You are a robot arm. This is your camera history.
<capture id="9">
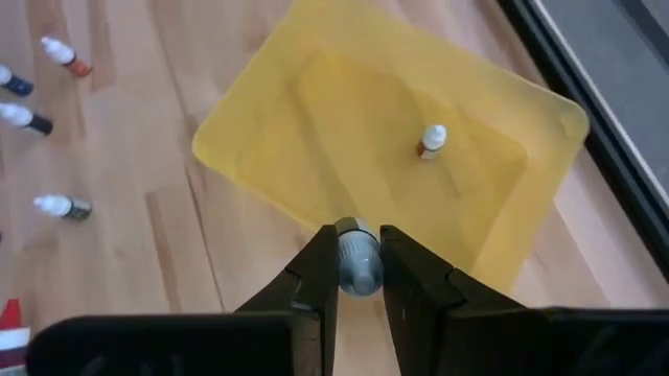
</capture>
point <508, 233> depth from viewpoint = 11.8 in
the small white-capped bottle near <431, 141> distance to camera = 11.2 in
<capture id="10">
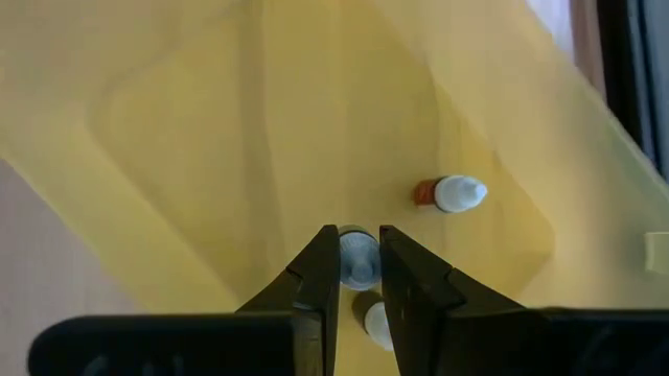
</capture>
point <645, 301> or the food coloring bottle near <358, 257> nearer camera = the food coloring bottle near <358, 257>
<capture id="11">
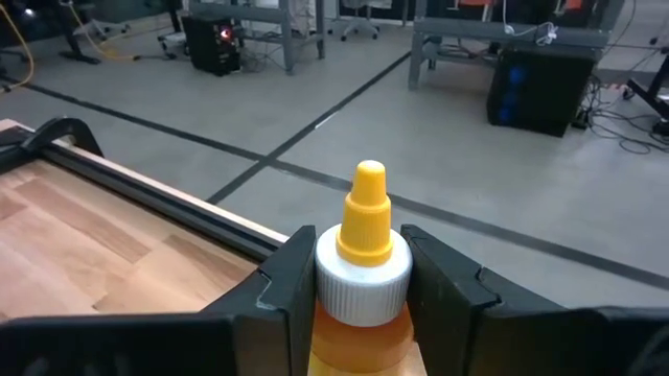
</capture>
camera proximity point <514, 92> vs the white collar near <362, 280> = the white collar near <362, 280>
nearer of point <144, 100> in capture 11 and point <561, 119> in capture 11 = point <561, 119> in capture 11
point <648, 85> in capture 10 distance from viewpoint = 8.5 in
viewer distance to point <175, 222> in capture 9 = 12.5 in
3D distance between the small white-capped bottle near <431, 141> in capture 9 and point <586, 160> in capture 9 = 6.1 in
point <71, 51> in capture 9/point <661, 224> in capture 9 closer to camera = point <661, 224> in capture 9
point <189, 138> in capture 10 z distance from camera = 6.9 in
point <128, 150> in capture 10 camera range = 6.6 in
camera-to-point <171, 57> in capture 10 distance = 6.9 in
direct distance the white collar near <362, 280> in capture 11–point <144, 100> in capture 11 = 127.0 in
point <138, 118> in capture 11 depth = 101.0 in
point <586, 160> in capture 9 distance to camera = 12.2 in
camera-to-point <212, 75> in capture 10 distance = 7.0 in
